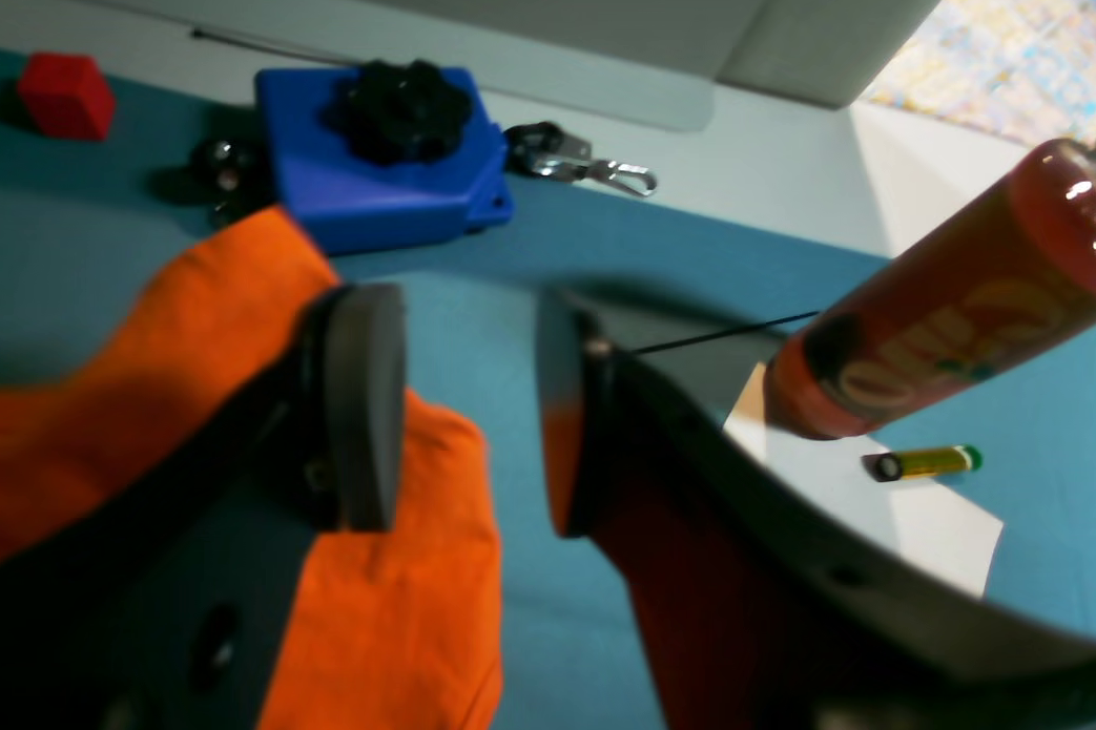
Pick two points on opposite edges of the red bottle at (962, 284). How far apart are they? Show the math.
Real size ≈ 5.9 cm
Edges: (932, 232), (1010, 368)
Size in pixels = √((1010 - 932)² + (368 - 232)²) = 157 px
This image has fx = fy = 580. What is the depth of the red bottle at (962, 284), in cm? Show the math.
Depth = focal length × real size / size in pixels = 580 × 5.9 / 157 = 21.8 cm
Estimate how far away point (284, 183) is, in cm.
27.6
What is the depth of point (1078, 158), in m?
0.183
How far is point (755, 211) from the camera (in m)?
0.376
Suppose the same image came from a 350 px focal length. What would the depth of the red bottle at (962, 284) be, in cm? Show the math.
Depth = focal length × real size / size in pixels = 350 × 5.9 / 157 = 13.2 cm
